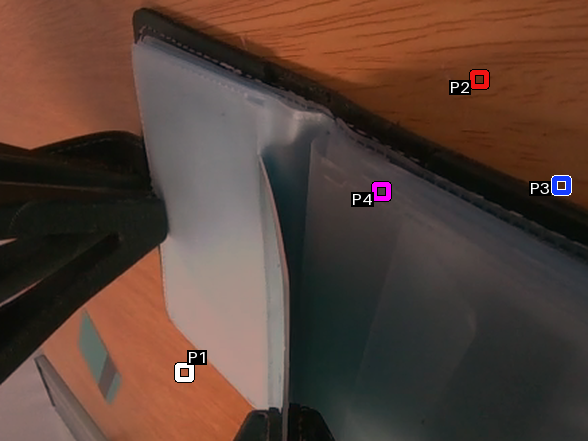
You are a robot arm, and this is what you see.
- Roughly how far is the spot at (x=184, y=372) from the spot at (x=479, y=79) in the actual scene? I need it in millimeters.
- 182 millimetres.
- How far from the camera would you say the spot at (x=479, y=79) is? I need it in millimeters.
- 75 millimetres.
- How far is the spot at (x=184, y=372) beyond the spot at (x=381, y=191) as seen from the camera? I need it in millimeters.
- 133 millimetres.
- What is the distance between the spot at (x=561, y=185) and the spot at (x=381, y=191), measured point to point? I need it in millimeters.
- 26 millimetres.
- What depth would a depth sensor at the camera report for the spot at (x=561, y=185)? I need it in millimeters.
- 71 millimetres.
